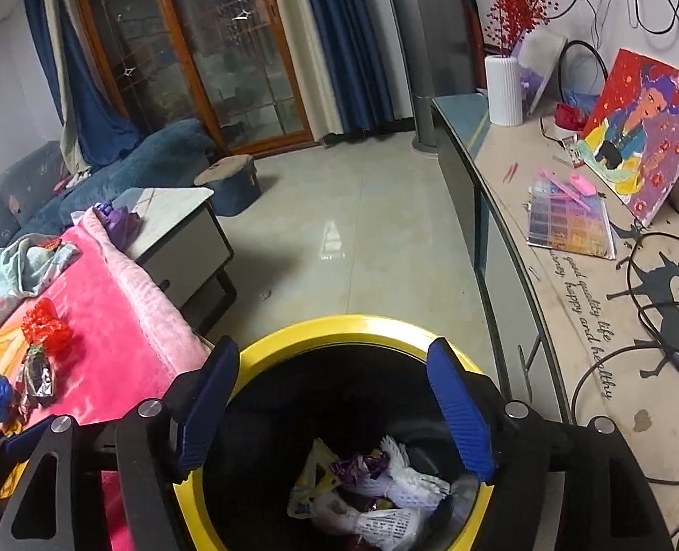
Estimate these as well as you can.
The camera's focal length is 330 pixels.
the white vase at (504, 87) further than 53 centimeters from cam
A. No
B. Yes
B
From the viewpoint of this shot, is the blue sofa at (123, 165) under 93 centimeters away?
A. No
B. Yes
A
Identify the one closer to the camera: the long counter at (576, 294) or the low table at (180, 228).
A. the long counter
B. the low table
A
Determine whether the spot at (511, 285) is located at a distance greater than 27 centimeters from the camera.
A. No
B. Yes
B
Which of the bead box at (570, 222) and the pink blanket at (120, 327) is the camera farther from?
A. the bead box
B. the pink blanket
A
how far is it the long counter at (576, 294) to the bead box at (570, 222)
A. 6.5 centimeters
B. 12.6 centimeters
B
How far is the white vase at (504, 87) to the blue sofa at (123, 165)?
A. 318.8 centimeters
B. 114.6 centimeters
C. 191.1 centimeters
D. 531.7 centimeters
C
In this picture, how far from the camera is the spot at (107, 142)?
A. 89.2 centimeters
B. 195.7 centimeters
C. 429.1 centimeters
B
